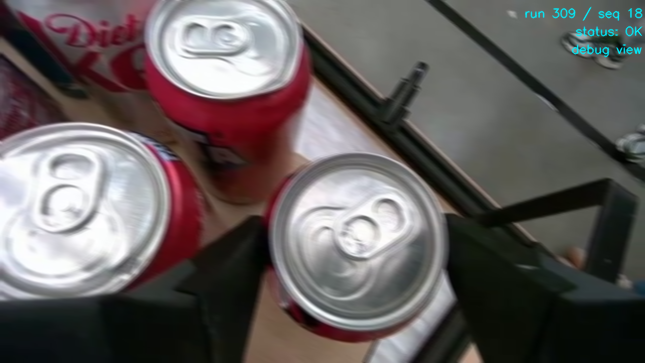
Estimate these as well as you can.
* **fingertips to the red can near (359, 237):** 1.5 centimetres
